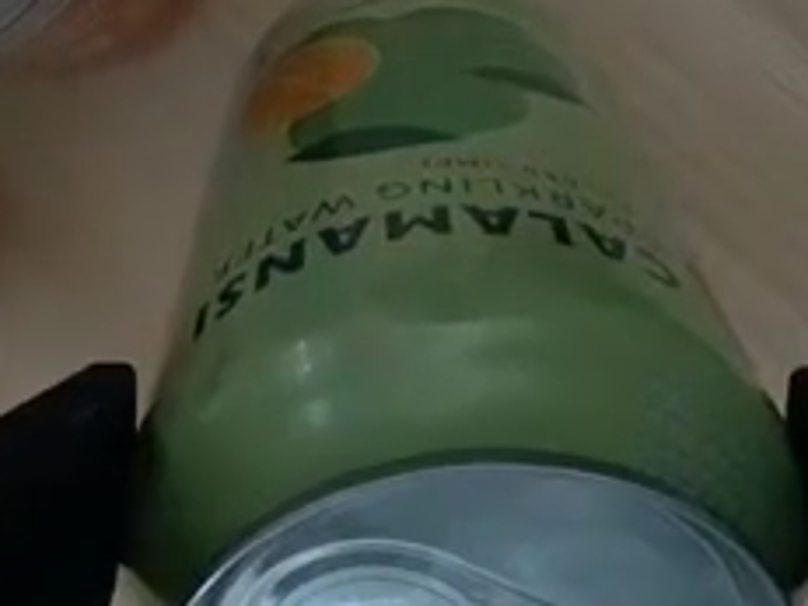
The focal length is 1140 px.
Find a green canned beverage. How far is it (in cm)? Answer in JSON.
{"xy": [473, 509], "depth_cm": 8.8}
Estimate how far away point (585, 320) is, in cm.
9.4
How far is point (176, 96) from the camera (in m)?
0.220
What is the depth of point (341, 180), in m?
0.116
